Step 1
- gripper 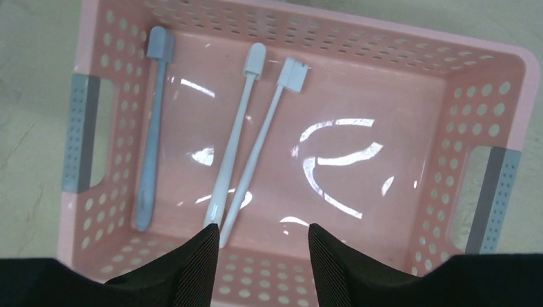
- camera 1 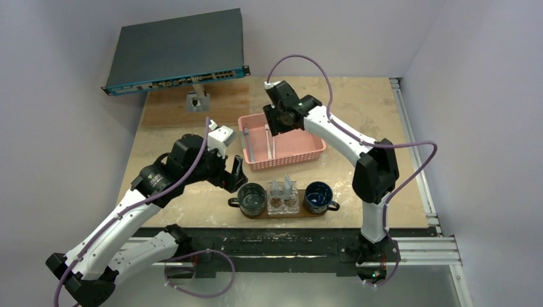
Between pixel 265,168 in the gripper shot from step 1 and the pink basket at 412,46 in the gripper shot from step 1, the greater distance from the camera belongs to pixel 265,168 in the gripper shot from step 1.
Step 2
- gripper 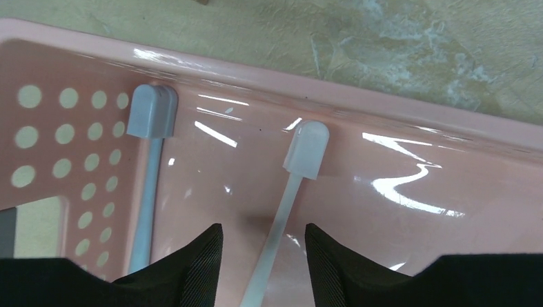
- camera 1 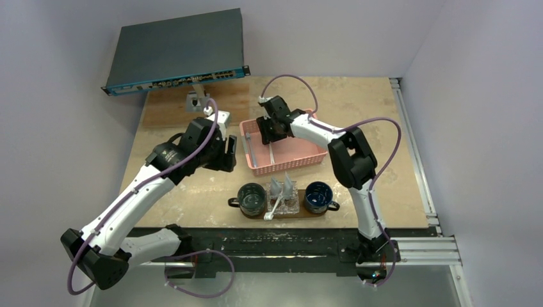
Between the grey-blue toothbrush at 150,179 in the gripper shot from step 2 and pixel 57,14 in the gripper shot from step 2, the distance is four inches.
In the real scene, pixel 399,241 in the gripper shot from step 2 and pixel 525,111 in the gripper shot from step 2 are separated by three inches, point to point.
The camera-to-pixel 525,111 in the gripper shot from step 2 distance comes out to six inches.
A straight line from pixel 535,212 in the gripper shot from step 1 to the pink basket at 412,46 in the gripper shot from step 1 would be nine inches long.
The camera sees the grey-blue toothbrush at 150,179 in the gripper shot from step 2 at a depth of seven inches.
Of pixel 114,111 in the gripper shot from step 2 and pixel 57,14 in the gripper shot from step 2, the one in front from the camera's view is pixel 114,111 in the gripper shot from step 2.
